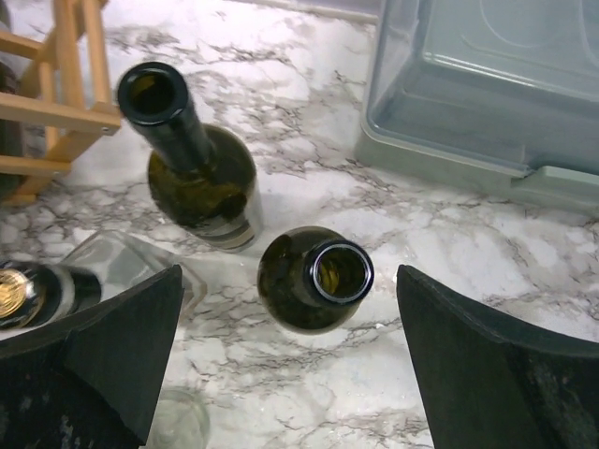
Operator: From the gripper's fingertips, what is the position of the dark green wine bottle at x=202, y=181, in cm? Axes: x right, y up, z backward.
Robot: (-5.5, 4.7, -7.4)
